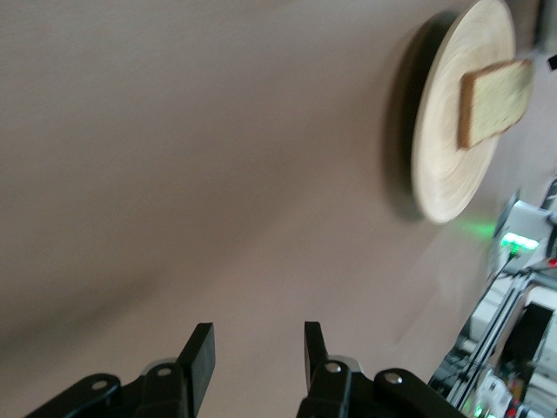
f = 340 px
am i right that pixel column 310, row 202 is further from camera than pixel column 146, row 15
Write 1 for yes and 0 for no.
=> 1
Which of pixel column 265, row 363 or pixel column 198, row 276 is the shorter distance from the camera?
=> Looking at pixel column 265, row 363 and pixel column 198, row 276, the camera sits closer to pixel column 198, row 276.
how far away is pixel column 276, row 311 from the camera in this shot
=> Measured from the camera, pixel column 276, row 311 is 345 millimetres away.
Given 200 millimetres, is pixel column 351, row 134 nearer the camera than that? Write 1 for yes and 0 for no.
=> 0
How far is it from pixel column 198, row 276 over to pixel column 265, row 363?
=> Pixel column 198, row 276 and pixel column 265, row 363 sit about 147 millimetres from each other.
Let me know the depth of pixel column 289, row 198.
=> The estimated depth of pixel column 289, row 198 from the camera is 316 millimetres.
